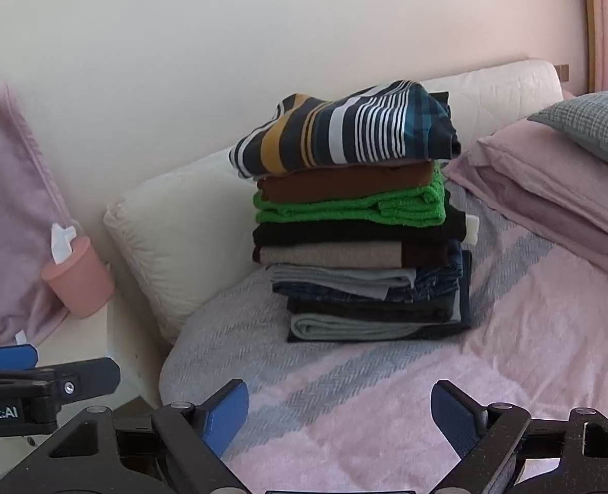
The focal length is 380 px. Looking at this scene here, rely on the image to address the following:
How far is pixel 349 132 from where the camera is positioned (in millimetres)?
469

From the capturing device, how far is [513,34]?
1.184 metres

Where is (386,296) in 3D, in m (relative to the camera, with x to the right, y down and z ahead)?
(0.114, 0.068, 0.524)

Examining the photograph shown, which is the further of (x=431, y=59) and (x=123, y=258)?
(x=431, y=59)

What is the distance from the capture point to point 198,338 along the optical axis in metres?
0.683

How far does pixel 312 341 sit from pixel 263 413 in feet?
0.476

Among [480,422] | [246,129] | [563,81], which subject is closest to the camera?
[480,422]

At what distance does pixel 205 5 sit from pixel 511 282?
877mm

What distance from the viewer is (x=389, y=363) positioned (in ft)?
1.707

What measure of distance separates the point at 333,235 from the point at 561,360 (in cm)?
38.4

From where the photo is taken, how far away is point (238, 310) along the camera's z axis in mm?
712

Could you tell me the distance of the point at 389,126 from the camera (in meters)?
0.450

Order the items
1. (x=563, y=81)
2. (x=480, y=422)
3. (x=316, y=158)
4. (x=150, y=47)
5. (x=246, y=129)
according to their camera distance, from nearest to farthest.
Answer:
(x=480, y=422), (x=316, y=158), (x=150, y=47), (x=246, y=129), (x=563, y=81)

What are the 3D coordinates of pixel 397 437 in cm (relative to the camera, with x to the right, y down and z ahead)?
(11.4, 23.6, 42.4)

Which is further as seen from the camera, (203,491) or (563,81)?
(563,81)

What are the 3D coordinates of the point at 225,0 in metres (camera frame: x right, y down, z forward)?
(-0.198, -0.593, 0.767)

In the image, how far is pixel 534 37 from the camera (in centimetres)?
123.9

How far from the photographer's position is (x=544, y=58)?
4.295 feet

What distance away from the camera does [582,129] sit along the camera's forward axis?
605 millimetres

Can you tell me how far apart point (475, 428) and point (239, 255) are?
2.583 feet

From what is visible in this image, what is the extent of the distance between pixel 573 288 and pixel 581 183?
0.245m

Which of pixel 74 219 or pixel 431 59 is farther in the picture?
pixel 431 59

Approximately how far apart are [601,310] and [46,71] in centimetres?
116.5
